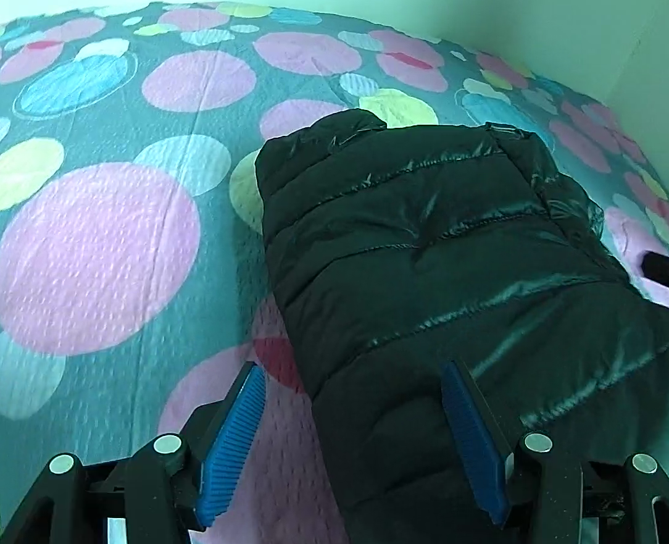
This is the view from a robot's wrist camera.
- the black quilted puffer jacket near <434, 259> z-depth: 6 inches
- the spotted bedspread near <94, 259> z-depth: 8 inches
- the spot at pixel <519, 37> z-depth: 26 inches
